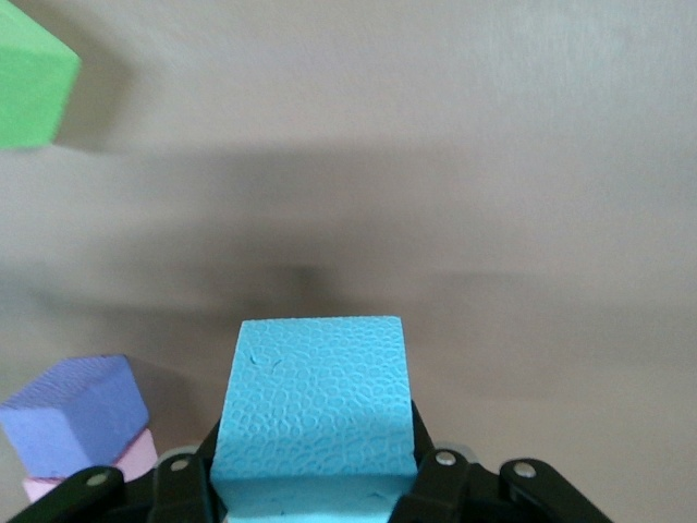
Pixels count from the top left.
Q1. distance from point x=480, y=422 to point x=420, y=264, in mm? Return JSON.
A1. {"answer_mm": 120}

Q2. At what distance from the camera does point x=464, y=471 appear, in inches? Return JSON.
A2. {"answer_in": 4.3}

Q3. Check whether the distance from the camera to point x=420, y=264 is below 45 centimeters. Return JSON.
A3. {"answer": true}

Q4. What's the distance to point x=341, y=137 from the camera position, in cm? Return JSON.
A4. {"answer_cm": 23.4}

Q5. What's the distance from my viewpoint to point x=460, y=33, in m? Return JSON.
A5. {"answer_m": 0.206}

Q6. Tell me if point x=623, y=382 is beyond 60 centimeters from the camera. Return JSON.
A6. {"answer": false}

